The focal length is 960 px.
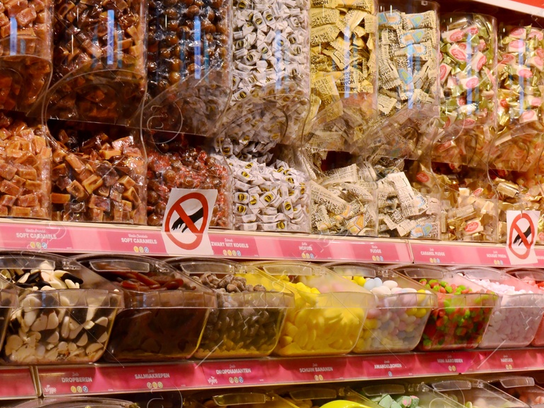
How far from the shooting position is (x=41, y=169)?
2.21m

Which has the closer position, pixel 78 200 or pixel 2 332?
pixel 2 332

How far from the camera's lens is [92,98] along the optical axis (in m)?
2.34

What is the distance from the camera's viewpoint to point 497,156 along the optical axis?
3330 millimetres

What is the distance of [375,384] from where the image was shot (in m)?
2.86

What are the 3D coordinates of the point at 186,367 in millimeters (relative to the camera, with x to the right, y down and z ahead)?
(-200, 383, 2240)

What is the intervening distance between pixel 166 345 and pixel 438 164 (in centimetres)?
151

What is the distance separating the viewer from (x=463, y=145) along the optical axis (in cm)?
320

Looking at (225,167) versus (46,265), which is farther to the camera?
(225,167)

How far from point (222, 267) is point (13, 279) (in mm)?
583

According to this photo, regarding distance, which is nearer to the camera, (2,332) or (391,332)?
(2,332)

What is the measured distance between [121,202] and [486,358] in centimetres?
131

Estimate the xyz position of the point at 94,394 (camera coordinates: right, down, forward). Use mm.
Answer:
(-385, 412, 2073)

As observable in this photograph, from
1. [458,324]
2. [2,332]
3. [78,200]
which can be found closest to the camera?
[2,332]

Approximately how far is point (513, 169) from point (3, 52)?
197 centimetres

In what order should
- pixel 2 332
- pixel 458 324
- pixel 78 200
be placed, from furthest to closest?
pixel 458 324 > pixel 78 200 > pixel 2 332

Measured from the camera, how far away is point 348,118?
9.37 feet

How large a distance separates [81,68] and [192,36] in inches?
12.7

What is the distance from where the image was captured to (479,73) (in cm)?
314

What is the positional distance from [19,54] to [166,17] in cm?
43

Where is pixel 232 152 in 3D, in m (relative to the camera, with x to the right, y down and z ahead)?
(-0.11, -0.14, 2.69)

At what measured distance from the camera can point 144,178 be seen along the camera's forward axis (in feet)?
7.83

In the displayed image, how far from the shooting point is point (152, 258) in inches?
95.6
